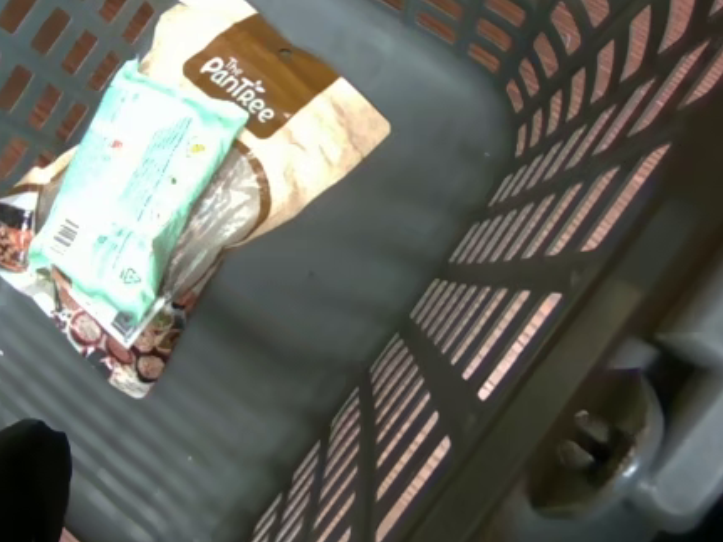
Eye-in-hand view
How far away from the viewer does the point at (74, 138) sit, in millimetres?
310

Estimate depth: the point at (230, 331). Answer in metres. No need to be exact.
0.33

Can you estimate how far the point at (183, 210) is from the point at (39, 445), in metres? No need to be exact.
0.21

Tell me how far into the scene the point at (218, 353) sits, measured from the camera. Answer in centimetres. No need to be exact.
33

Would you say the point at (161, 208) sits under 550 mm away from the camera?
Yes.

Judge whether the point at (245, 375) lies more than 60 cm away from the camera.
No.

